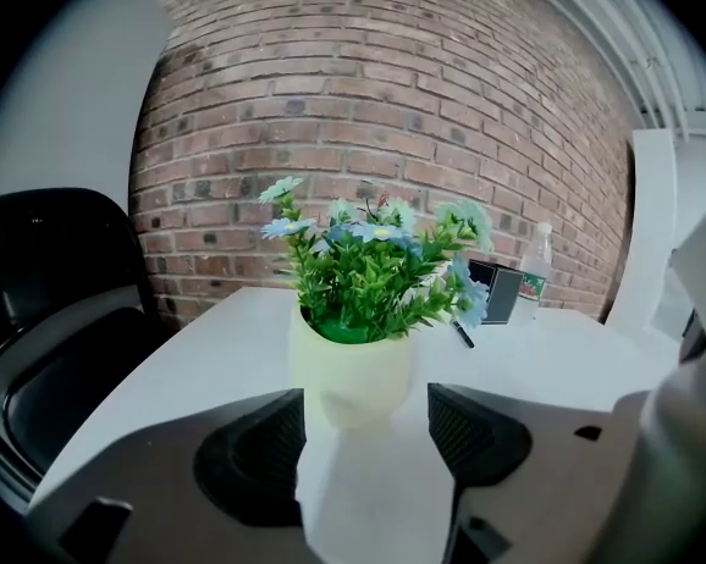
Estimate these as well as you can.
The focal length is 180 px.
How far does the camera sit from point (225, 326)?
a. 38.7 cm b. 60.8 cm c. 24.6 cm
c.
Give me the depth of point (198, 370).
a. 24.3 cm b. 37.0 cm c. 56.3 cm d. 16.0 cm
d.
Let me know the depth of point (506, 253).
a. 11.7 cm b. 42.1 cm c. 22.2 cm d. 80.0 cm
b.
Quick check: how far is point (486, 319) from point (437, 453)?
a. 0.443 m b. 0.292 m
b.
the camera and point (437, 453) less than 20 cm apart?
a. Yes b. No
a.
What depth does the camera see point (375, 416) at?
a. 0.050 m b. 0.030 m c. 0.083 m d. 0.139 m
d.
